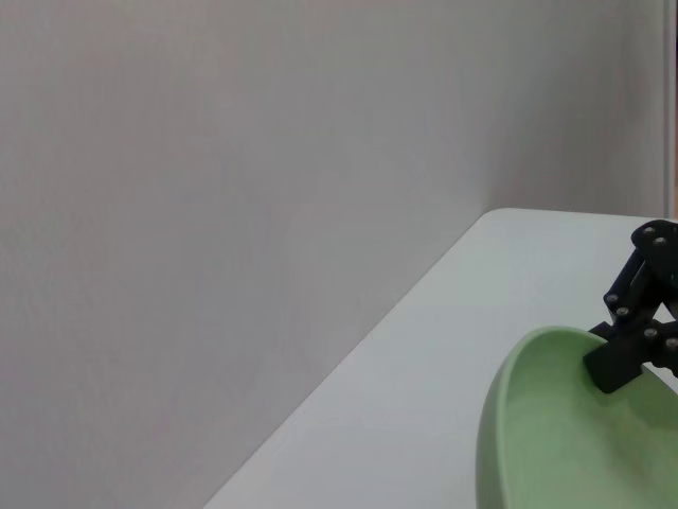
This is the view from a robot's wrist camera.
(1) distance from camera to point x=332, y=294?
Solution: ~64.3 cm
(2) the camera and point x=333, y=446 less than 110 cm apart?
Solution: Yes
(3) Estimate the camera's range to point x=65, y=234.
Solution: ~42.4 cm
